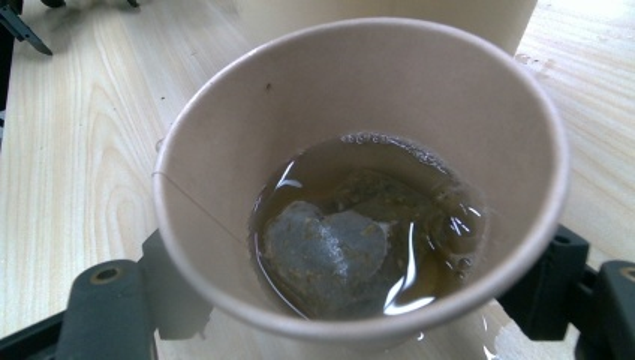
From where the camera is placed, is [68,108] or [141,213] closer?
[141,213]

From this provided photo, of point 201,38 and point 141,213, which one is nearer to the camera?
point 141,213

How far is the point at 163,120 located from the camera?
8.21 inches

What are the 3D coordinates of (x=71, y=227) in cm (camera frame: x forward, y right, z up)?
(17.0, -13.0, -2.5)

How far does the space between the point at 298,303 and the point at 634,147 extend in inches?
5.99

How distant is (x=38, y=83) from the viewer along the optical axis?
0.276 meters

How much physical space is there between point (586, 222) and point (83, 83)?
1.102 ft

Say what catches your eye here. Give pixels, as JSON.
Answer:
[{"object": "cup", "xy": [360, 83]}, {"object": "soaked tea bag", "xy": [330, 249]}]

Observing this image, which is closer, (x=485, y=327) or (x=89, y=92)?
(x=485, y=327)

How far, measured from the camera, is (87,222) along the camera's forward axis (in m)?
0.170

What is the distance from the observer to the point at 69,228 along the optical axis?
0.170m

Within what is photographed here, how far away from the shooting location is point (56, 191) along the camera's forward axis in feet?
0.621

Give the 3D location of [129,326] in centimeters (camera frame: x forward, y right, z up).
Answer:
(5.2, -3.0, -2.3)

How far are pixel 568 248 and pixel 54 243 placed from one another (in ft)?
0.696

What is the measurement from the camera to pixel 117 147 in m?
0.202

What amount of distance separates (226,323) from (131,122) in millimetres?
158

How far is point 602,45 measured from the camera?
17.2cm

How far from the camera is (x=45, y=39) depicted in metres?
0.330
